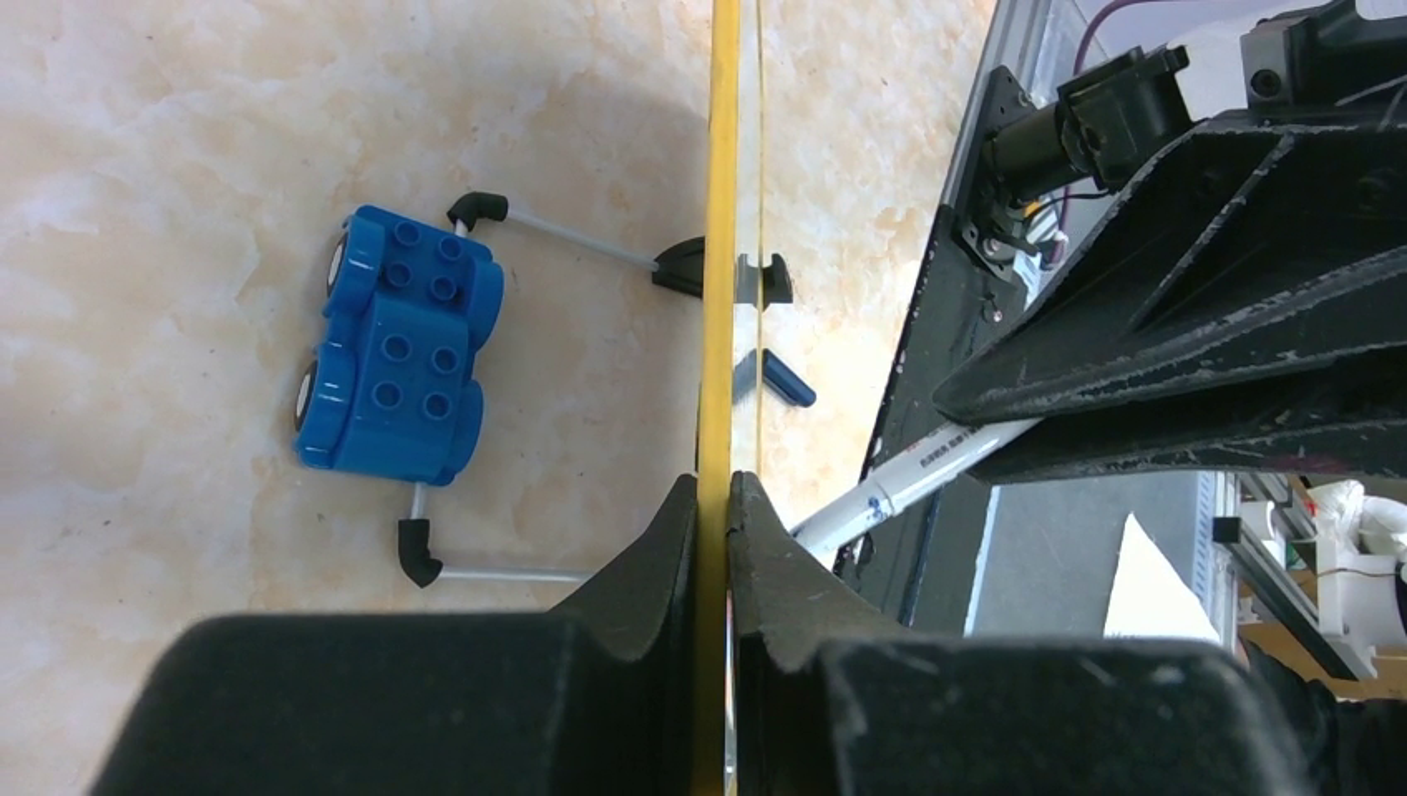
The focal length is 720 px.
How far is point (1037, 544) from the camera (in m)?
0.532
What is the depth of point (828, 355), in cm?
42.5
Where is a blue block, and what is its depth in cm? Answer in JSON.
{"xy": [389, 415], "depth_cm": 23.0}
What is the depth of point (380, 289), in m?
0.247
